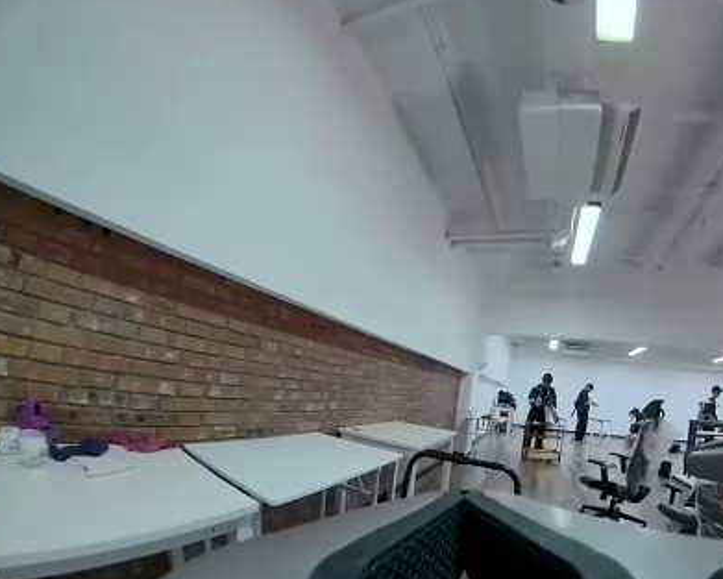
What's the range from the camera to the spot at pixel column 583, row 492 in meters? Return JSON. Answer: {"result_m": 1.88}
i need the depth for the spot at pixel column 642, row 504
(in meters) Return JSON. Answer: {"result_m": 1.32}
Answer this for the image: the spot at pixel column 248, row 320 closer to the camera than the spot at pixel column 596, row 174? Return JSON. Answer: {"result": true}
